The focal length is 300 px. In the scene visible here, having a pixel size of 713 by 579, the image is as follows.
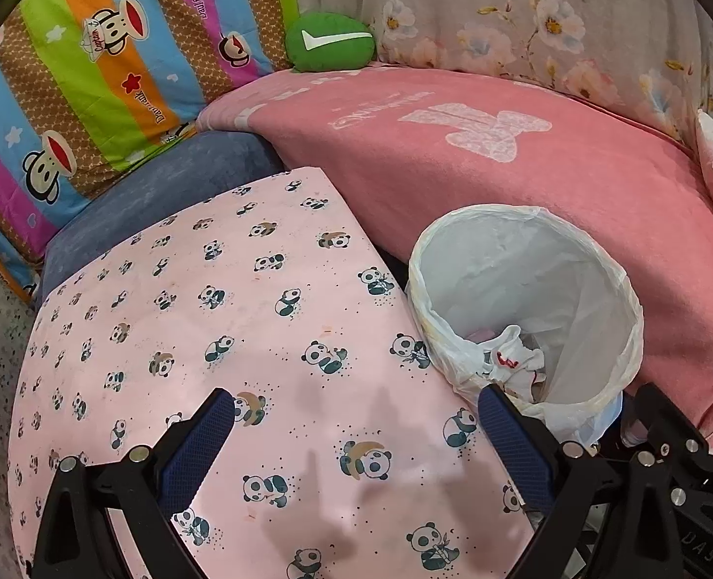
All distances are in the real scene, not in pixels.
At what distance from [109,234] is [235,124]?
17.64 inches

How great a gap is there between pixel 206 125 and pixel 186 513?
41.60 inches

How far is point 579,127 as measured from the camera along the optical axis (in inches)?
16.82

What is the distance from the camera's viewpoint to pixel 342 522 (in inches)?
6.02

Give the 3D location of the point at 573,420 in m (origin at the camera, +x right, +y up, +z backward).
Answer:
(0.151, -0.088, -0.154)

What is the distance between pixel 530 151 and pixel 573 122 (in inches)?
10.68

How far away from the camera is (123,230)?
0.51 m

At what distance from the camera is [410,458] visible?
177 mm

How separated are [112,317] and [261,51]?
1.08m

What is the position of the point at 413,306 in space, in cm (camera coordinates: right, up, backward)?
(4.8, -1.4, -24.7)

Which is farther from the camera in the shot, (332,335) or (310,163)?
(310,163)

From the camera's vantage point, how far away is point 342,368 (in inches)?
8.99

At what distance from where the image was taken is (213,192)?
653 millimetres

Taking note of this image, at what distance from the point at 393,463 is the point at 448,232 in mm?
237

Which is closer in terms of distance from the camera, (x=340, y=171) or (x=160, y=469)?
(x=160, y=469)

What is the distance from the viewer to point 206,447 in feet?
0.25

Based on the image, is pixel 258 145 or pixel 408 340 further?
pixel 258 145

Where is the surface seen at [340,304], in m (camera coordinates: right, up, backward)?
(-0.014, -0.014, -0.270)

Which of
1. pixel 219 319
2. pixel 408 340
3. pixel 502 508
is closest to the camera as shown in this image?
pixel 502 508

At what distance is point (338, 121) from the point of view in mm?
487

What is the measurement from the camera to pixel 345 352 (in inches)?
9.34

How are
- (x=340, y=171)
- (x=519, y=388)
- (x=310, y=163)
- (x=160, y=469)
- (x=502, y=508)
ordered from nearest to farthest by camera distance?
1. (x=160, y=469)
2. (x=502, y=508)
3. (x=519, y=388)
4. (x=340, y=171)
5. (x=310, y=163)

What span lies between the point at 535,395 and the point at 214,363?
0.40 m
